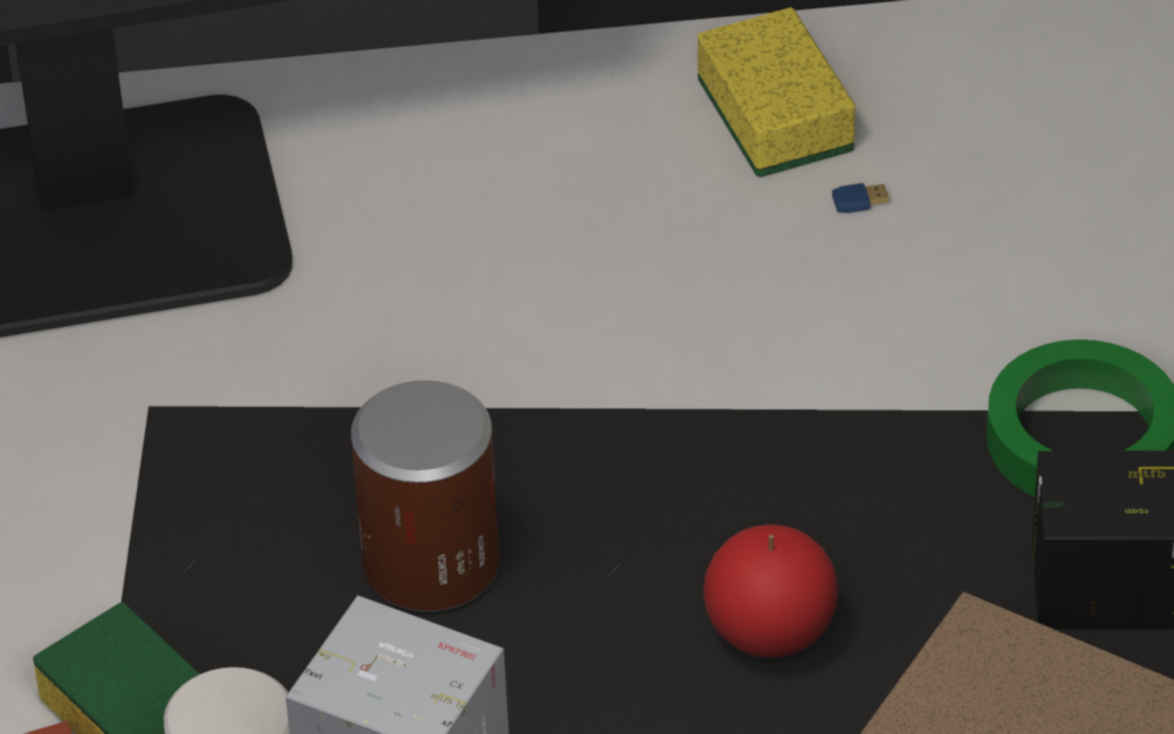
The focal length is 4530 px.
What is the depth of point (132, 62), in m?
3.733
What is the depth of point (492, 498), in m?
2.410
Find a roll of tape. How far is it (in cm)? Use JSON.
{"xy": [1073, 372], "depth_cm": 253.3}
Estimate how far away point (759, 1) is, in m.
4.014
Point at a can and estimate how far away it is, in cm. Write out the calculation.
Location: (426, 494)
Edges: (417, 381), (435, 610)
Span in the image = sqrt((435 - 417)^2 + (610 - 381)^2) = 230 px
Actual span: about 12.5 cm
Depth = focal length * actual span / span in the image = 4530 * 12.5 / 230 = 246.2 cm
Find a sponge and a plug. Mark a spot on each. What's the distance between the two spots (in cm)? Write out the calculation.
Sponge: at (776, 92), depth: about 266.8 cm
Plug: at (858, 197), depth: about 264.6 cm
Offset across the image: about 7.9 cm
Depth offset = 266.8 - 264.6 = 2.2 cm
Distance = sqrt(offset across the image^2 + depth offset^2) = sqrt(7.9^2 + 2.2^2) = 8.2 cm
